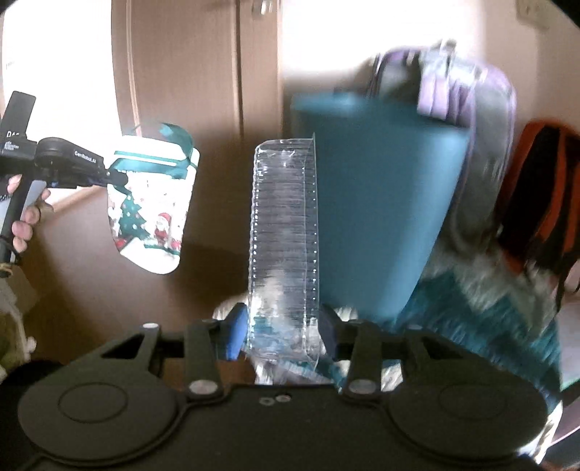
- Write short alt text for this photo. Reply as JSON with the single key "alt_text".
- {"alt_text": "A black gripper in front of a dark wire mesh object, with a teal container behind it and another gripper at the left near a white item with a Christmas design."}
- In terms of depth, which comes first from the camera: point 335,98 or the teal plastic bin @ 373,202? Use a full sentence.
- Of point 335,98 and the teal plastic bin @ 373,202, the camera is closer to the teal plastic bin @ 373,202.
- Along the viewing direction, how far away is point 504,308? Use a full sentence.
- The depth of point 504,308 is 14.7 inches.
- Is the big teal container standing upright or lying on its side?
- It is standing upright.
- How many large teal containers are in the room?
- Just one
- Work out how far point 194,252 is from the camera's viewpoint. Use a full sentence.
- The camera is separated from point 194,252 by 44.8 inches.
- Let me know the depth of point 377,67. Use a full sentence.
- Relative to the camera, point 377,67 sits at a depth of 16.5 inches.
